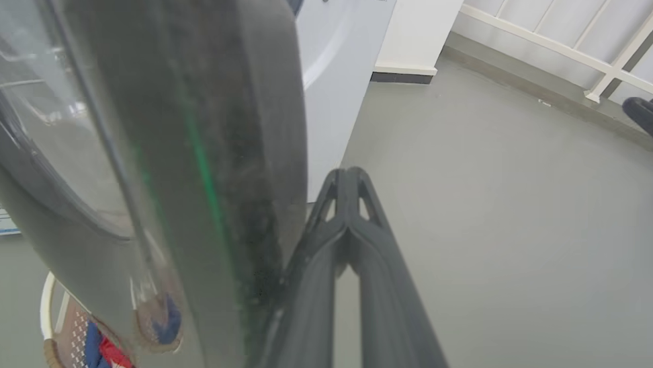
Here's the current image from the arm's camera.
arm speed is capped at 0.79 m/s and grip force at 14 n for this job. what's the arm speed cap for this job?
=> 0.79 m/s
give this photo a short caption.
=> gripper beside a shiny appliance over a grey floor
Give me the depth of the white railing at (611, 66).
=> Roughly 55.7in.
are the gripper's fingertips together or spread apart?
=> the fingertips are closed together.
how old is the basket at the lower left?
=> can't tell from the photo
